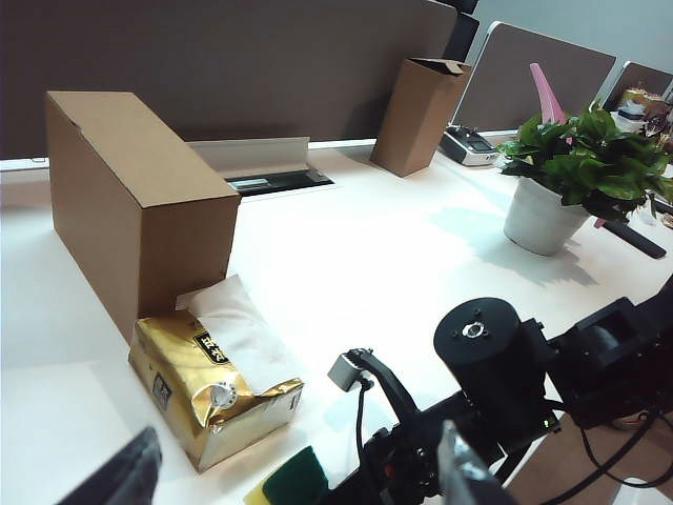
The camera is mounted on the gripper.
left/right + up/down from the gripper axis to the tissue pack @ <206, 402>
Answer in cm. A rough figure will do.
left by 10 cm / down by 21 cm
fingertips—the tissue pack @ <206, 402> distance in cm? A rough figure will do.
32 cm
